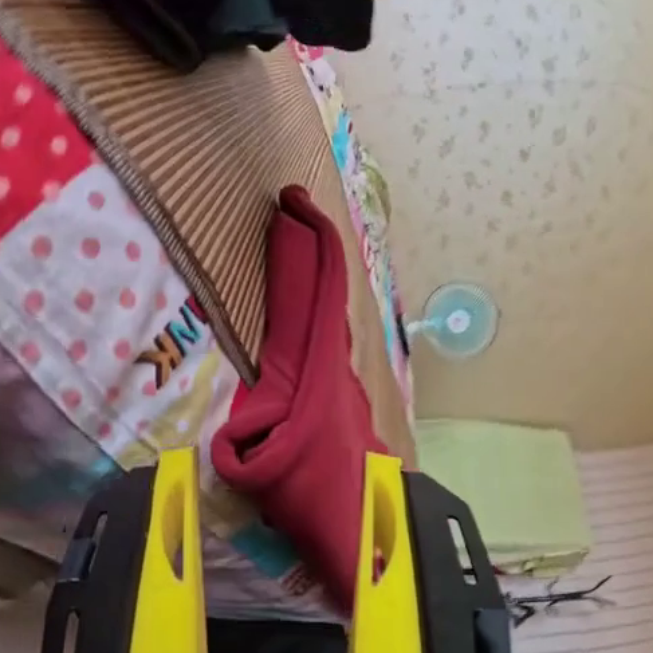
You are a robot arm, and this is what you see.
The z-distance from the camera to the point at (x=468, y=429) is 224.8 cm.
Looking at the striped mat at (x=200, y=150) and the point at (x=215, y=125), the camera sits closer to the striped mat at (x=200, y=150).
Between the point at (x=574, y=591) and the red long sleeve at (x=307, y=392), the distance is 257.3 cm.
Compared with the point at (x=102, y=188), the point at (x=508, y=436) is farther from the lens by 204.6 cm.
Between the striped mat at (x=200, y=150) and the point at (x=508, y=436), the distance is 243.5 cm.
